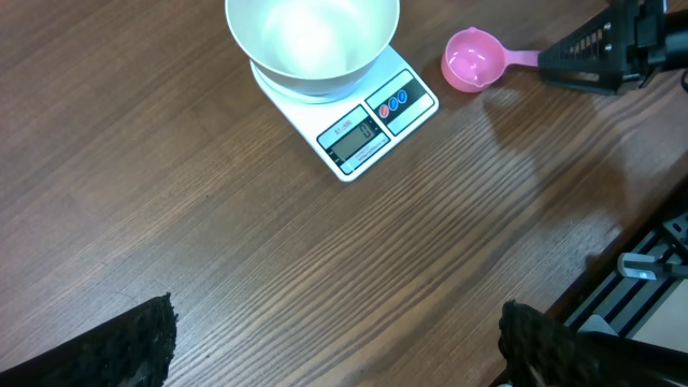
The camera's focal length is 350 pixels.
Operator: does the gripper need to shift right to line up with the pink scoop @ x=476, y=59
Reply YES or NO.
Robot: YES
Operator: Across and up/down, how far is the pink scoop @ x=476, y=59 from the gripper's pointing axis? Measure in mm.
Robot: To center the pink scoop @ x=476, y=59 on the tool axis, the gripper moves 158 mm to the right and 34 mm up.
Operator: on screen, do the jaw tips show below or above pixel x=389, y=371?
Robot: In the picture, the jaw tips are above pixel x=389, y=371.
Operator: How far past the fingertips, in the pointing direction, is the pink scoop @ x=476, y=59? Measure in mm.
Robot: To be level with the pink scoop @ x=476, y=59, the gripper must still advance 378 mm.
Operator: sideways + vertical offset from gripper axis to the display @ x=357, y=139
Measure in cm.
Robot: To line the gripper up with the display @ x=357, y=139 in its own frame, it should move 1.3 cm to the right and 4.5 cm down.
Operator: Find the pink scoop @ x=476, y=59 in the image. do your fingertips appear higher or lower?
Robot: In the image, the fingertips appear lower than the pink scoop @ x=476, y=59.
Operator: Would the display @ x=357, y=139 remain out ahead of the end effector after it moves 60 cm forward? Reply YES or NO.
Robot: NO
